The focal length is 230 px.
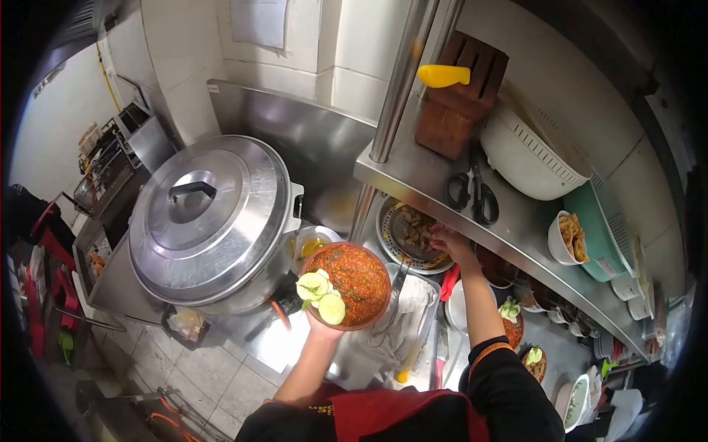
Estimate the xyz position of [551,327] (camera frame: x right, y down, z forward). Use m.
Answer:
(0.773, 0.413, 0.577)

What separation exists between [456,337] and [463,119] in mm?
560

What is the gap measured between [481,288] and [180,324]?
127.7cm

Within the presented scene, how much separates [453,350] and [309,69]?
0.814 m

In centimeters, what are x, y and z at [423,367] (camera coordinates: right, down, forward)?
(17.3, 37.4, 48.5)

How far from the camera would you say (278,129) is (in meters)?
0.666

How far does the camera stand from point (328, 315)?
34.2cm

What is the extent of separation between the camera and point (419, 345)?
501mm

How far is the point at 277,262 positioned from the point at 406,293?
376 mm

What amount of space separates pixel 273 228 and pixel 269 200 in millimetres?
64

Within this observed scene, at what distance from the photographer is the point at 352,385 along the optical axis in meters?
0.440

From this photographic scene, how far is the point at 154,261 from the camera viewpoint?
14.02 inches

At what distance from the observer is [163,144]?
1.713 feet

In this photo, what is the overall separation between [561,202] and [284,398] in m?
0.672

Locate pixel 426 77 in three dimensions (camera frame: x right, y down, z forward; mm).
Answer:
(50, -103, 132)

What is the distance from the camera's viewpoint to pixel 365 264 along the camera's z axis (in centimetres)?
44.0

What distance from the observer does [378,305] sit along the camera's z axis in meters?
0.398

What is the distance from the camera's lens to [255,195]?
472 millimetres
